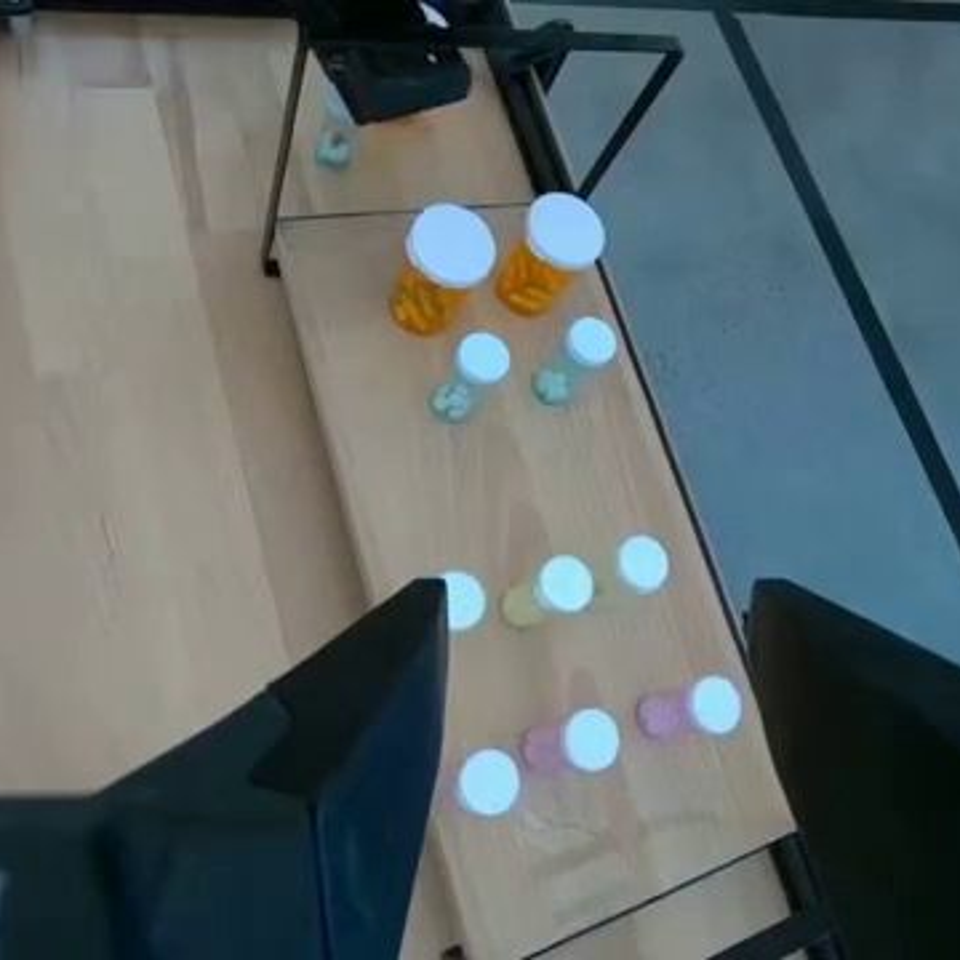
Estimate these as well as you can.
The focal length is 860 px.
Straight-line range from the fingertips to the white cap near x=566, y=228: 39.1 cm.
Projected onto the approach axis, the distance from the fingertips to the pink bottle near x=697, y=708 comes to 24.3 cm.
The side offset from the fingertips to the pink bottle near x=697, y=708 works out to 8.1 cm right.
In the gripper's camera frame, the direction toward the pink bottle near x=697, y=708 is down.
